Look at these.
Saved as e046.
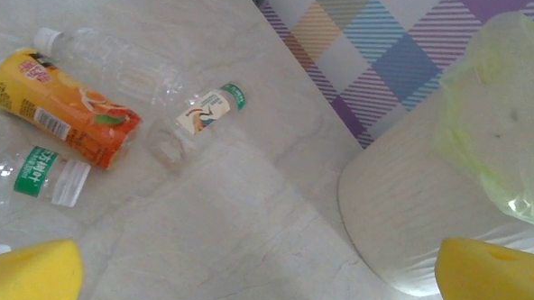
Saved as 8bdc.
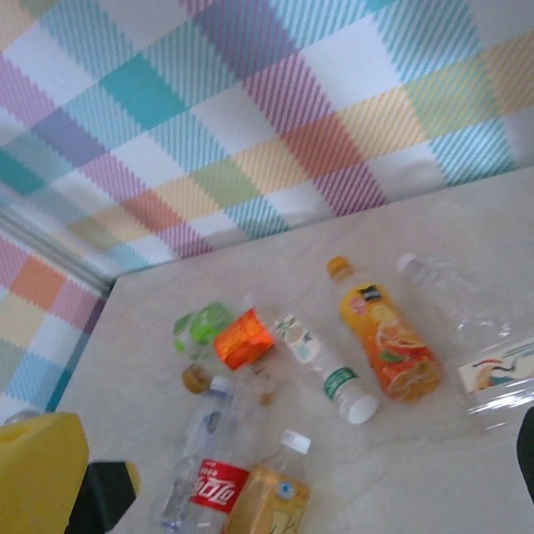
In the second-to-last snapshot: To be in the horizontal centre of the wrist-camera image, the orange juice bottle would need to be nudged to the right.
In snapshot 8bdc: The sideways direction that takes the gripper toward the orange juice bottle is right.
